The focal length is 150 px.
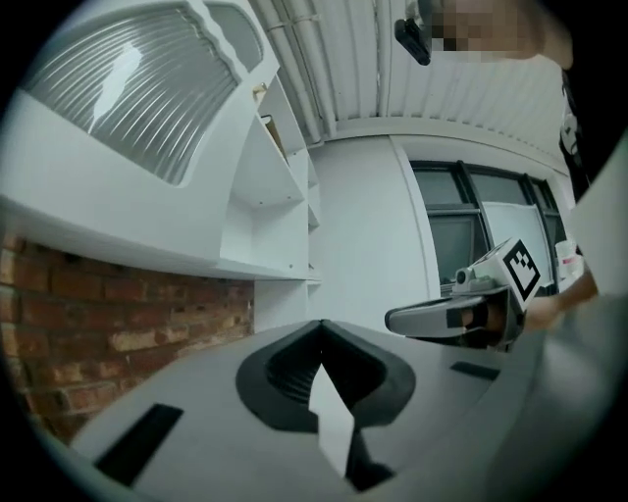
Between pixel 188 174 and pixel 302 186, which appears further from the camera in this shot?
pixel 302 186

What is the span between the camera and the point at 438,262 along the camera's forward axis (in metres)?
1.359

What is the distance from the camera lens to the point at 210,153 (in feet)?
0.411

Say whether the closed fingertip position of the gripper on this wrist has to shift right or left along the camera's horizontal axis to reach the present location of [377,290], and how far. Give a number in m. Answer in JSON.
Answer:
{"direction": "right", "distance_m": 0.426}

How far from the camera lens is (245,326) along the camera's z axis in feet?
1.903

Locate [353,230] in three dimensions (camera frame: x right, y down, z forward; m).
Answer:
(0.289, -0.150, 1.138)

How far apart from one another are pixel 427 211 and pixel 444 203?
0.434 metres

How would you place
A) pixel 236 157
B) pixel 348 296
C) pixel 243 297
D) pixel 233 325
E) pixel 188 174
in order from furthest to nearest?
pixel 348 296 → pixel 243 297 → pixel 233 325 → pixel 236 157 → pixel 188 174

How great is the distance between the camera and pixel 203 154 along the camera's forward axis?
0.383ft

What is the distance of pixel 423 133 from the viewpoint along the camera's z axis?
114.2 centimetres

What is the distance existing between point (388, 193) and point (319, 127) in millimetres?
841

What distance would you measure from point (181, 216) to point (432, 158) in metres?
2.281

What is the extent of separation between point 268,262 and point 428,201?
184.5 cm

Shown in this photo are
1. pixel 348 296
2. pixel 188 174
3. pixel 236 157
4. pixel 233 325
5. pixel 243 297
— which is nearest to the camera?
pixel 188 174

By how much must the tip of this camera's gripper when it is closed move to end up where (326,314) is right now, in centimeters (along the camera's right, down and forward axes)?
(6.1, 42.2, 93.0)

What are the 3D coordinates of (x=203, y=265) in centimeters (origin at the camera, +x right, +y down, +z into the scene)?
(-12.0, 1.6, 13.5)

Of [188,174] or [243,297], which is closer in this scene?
[188,174]

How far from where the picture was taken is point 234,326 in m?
0.515

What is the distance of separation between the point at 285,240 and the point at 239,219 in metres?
0.196

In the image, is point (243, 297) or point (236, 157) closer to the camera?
point (236, 157)

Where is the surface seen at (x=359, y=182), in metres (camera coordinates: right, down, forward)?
(0.380, -0.599, 1.226)

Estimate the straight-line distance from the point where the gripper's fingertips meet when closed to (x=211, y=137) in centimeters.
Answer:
22.2

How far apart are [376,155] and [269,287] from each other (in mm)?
1512

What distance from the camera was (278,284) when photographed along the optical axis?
1.774 feet

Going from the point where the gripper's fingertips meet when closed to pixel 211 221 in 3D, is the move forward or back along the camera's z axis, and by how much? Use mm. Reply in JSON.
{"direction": "forward", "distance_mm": 22}

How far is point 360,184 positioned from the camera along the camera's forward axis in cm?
122.0

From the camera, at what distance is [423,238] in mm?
1009
